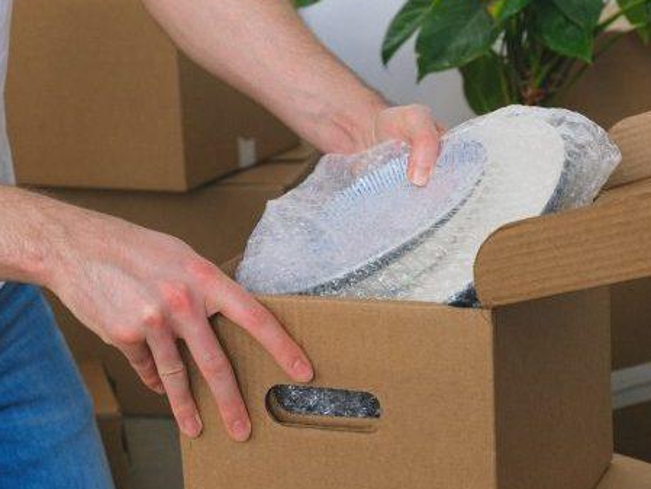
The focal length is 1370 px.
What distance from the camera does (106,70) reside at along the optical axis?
87.2 inches

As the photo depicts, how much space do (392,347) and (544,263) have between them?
0.33ft

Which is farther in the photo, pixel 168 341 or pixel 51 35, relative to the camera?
pixel 51 35

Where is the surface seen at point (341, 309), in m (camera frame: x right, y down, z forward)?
(0.01, 0.04, 0.78)

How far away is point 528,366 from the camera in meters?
0.80

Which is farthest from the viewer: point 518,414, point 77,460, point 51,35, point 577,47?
point 51,35

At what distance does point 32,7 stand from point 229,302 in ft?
5.02

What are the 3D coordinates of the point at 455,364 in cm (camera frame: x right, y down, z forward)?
(7, 7, 75)

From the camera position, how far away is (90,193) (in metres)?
2.41

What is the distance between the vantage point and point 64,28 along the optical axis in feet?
7.28

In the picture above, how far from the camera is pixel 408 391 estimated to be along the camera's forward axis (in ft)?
2.53

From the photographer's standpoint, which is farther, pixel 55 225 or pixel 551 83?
pixel 551 83

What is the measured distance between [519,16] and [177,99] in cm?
56

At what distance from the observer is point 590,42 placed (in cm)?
189

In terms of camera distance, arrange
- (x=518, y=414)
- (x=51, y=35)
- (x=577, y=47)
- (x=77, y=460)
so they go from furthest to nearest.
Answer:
1. (x=51, y=35)
2. (x=577, y=47)
3. (x=77, y=460)
4. (x=518, y=414)

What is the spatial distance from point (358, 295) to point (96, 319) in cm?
16

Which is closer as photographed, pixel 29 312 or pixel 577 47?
pixel 29 312

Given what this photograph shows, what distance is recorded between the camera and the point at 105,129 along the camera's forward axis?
227 cm

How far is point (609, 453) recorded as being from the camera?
987 millimetres

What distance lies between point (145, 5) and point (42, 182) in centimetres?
113

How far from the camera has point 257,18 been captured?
47.5 inches

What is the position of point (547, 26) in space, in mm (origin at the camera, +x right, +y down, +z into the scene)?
(311, -305, 1935)

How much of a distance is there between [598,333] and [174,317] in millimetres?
305
